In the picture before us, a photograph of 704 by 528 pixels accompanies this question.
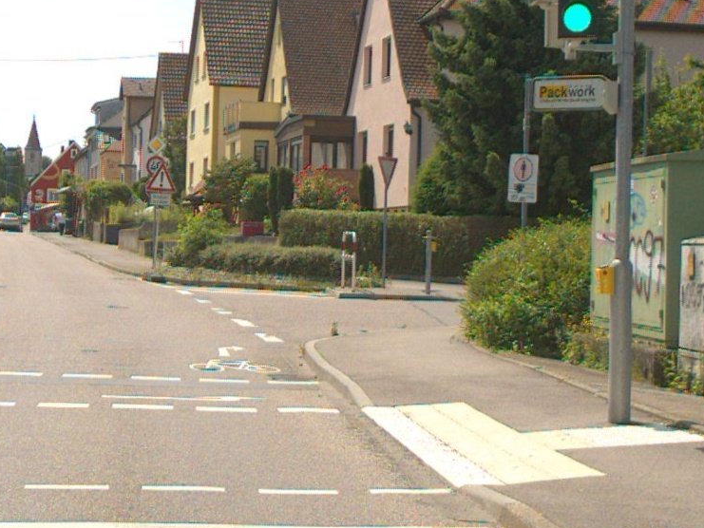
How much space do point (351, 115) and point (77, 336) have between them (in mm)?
35417

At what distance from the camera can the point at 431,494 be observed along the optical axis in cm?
933

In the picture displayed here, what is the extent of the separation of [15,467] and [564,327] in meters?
9.95

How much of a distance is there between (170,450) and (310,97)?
5514cm

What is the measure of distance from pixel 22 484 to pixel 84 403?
411 centimetres

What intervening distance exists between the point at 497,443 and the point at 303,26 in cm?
5753

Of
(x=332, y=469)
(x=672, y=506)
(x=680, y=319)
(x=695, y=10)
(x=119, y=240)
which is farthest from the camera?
(x=119, y=240)

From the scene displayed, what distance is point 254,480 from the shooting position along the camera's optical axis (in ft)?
32.0

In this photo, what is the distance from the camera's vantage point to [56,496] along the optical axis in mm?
8906

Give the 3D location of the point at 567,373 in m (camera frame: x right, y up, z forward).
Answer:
(2.20, -1.07, 16.27)

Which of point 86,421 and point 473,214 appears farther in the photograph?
point 473,214

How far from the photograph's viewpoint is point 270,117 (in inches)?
2674

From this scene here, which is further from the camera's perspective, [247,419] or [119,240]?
[119,240]

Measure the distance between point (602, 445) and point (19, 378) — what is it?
675 cm

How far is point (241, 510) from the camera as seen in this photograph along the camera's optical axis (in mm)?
8736

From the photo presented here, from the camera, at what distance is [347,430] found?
481 inches

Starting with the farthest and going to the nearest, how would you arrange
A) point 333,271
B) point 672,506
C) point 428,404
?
point 333,271 > point 428,404 > point 672,506

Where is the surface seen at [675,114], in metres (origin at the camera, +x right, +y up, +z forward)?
(8.75, 3.92, 43.18)

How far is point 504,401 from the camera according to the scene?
1367 centimetres

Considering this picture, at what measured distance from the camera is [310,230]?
43.5m

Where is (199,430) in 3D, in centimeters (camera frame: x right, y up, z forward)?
(-120, -124, 1197)

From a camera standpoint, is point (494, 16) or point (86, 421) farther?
point (494, 16)

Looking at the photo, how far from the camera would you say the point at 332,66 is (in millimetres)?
66716
